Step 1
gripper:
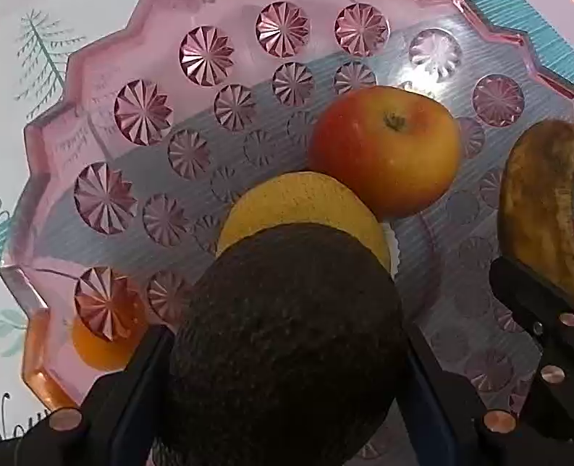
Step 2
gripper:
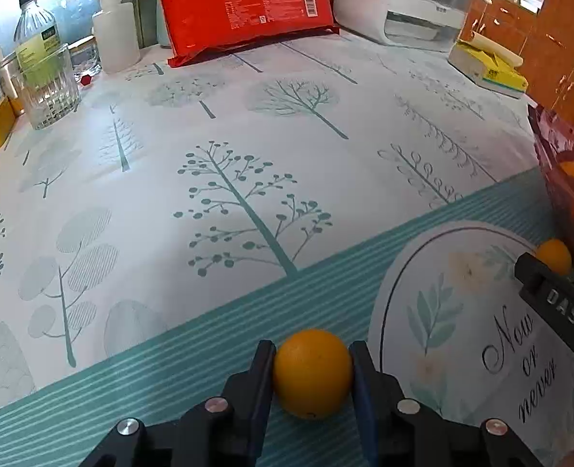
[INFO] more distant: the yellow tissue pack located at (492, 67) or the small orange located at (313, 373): the yellow tissue pack
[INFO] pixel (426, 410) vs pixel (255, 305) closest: pixel (426, 410)
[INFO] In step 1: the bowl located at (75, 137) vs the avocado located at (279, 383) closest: the avocado
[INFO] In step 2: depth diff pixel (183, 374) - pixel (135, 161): -0.086 m
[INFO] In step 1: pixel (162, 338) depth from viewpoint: 0.101 m
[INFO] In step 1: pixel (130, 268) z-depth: 0.166 m
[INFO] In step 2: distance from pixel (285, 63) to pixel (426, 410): 0.369 m
